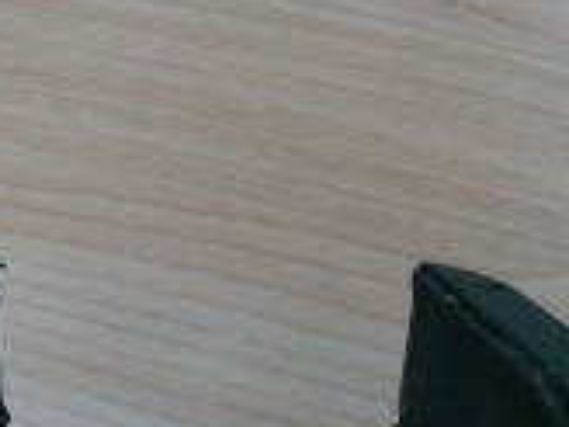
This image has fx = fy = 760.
Q: Find the distance between point (175, 175) and the camera. [centimetres]
A: roughly 19.0 centimetres
Q: For this image, determine the depth of point (397, 366). [centimetres]
A: roughly 15.9 centimetres
Q: Depth-wise, how much farther is point (168, 22) than point (234, 137) (centimetres)?
A: roughly 3.0 centimetres
Q: depth from camera for point (515, 203)
[centimetres]
A: roughly 19.1 centimetres
Q: Please tell me the depth of point (161, 341) as seen from the camera. [centimetres]
A: roughly 15.9 centimetres
Q: i need the depth for point (449, 296)
[centimetres]
A: roughly 9.7 centimetres
